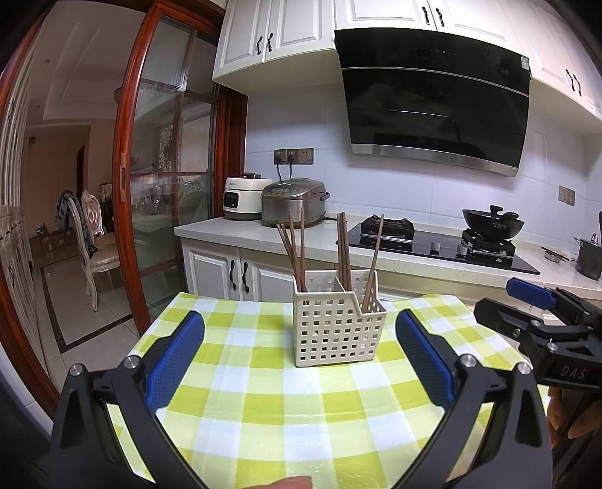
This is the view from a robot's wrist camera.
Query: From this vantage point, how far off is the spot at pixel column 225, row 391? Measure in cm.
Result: approximately 29.1 cm
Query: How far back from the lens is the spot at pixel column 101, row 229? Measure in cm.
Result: approximately 226.7 cm
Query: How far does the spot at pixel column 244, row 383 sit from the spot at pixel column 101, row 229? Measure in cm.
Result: approximately 328.3 cm
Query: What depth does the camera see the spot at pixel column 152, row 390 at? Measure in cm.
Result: approximately 6.1 cm
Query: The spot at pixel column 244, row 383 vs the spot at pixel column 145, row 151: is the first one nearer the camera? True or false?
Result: true
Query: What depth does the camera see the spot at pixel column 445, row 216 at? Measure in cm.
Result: approximately 104.2 cm
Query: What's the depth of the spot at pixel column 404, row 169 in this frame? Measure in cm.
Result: approximately 107.6 cm
